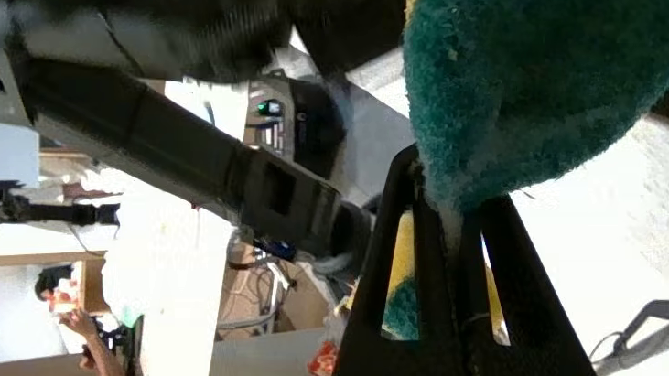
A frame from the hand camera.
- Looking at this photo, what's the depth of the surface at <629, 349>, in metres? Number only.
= 1.078
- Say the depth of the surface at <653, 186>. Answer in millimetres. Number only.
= 397
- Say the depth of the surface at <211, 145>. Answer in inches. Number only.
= 19.9
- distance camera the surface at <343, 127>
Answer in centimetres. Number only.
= 240.9
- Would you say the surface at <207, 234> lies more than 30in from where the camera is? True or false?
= true
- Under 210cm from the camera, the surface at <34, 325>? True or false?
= false
